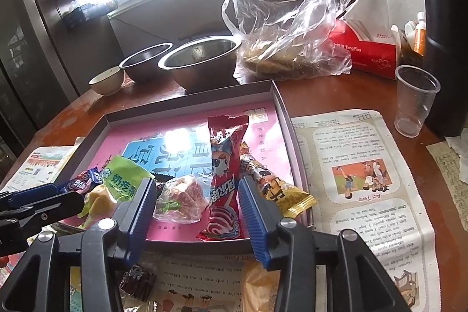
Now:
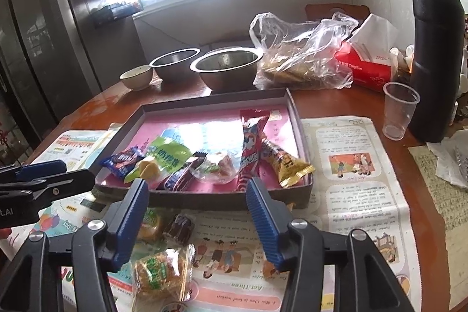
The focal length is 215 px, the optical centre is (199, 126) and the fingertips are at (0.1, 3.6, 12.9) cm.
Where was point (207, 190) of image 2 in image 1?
[169, 235]
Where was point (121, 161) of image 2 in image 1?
[76, 189]
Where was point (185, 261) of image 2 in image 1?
out of view
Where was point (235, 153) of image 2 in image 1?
[208, 174]
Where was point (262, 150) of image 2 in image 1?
[241, 173]
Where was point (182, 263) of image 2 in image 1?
out of view
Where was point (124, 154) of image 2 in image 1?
[80, 179]
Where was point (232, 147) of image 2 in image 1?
[205, 164]
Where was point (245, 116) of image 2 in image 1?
[215, 126]
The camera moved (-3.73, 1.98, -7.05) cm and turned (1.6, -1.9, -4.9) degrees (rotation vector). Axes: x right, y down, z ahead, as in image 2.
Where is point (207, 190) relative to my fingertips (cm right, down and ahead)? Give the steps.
Match in image 1: (169, 235)
Lens distortion: too large to triangulate
Depth by eye ≈ 25.5 cm
Right of the camera ≈ 1.1 cm
Down from the camera ≈ 7.8 cm
Offset = (right, down, depth) − fingertips = (1.1, 7.8, 25.5) − (0.1, 3.6, 12.9) = (1.0, 4.2, 12.6) cm
If I closed now, would that point be between the fingertips? no
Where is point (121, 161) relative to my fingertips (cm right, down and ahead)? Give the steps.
Match in image 1: (76, 189)
Lens distortion: too large to triangulate
Depth by eye ≈ 30.3 cm
Right of the camera ≈ -11.6 cm
Down from the camera ≈ 5.2 cm
Offset = (right, down, depth) − fingertips = (-11.6, 5.2, 30.3) − (0.1, 3.6, 12.9) = (-11.7, 1.6, 17.4) cm
If I closed now, would that point be between the fingertips? no
